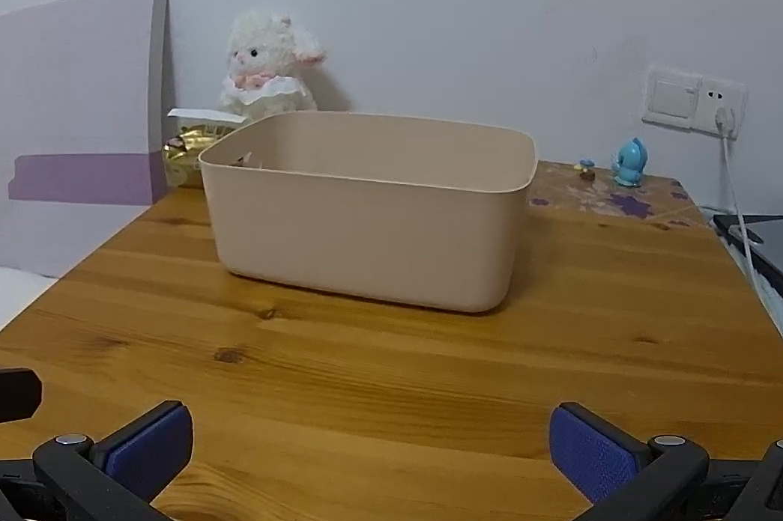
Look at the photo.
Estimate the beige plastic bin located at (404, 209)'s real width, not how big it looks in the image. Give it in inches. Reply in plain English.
The span of the beige plastic bin located at (404, 209) from edge to edge is 10.7 inches.
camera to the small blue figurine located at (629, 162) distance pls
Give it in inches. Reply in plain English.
The estimated depth of the small blue figurine located at (629, 162) from the camera is 29.8 inches.
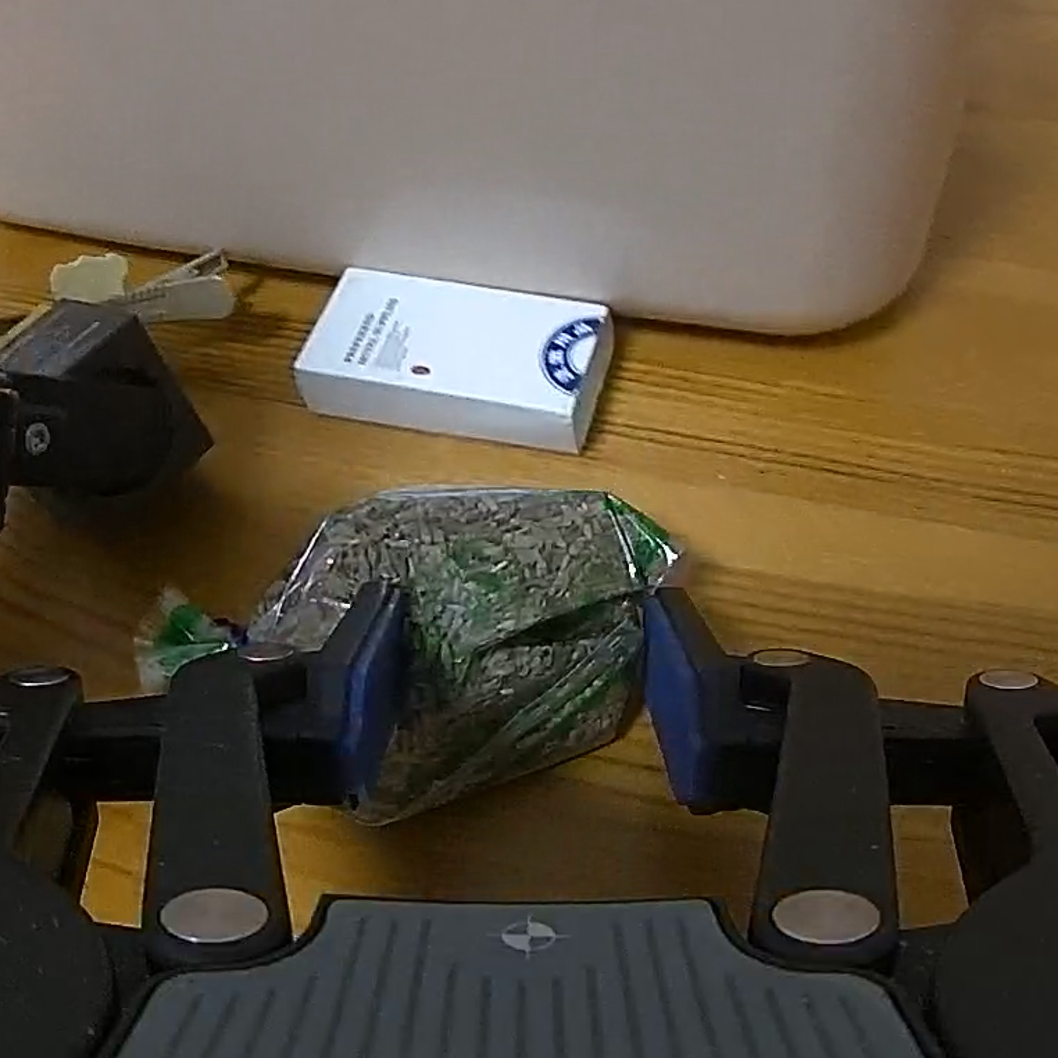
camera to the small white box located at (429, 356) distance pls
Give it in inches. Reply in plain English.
The estimated depth of the small white box located at (429, 356) from the camera is 8.2 inches.
